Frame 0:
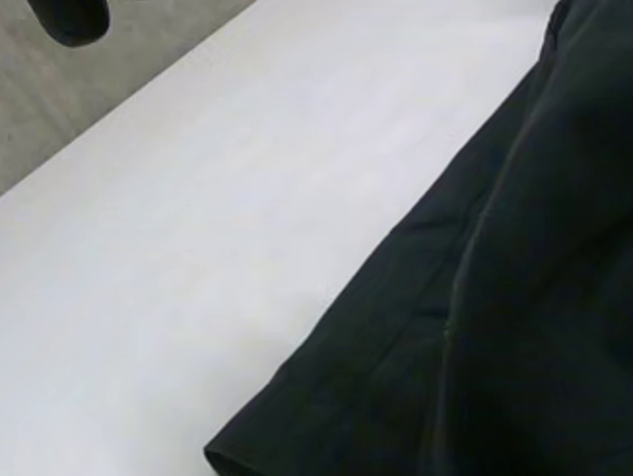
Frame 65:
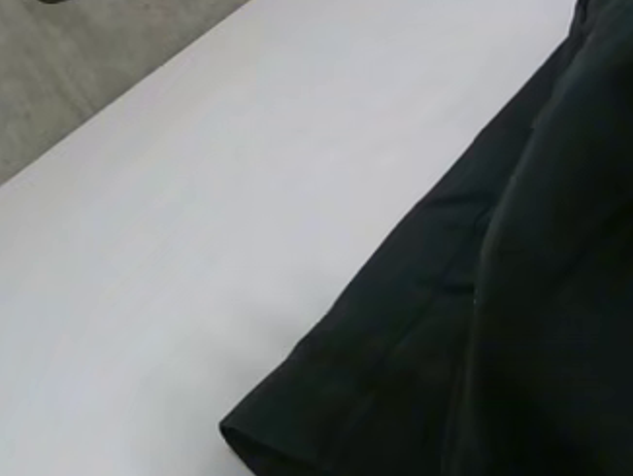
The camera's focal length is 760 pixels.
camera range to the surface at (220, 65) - 65.6cm.
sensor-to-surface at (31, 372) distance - 41.6cm.
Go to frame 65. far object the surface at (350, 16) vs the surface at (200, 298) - The surface at (350, 16).
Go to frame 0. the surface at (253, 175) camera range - 49.5cm.
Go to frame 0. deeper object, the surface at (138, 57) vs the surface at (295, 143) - The surface at (138, 57).
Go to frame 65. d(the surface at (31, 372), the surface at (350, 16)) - 35.5cm.
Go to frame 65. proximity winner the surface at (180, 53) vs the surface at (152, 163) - The surface at (152, 163).
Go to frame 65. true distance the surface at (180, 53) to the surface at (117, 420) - 50.0cm.
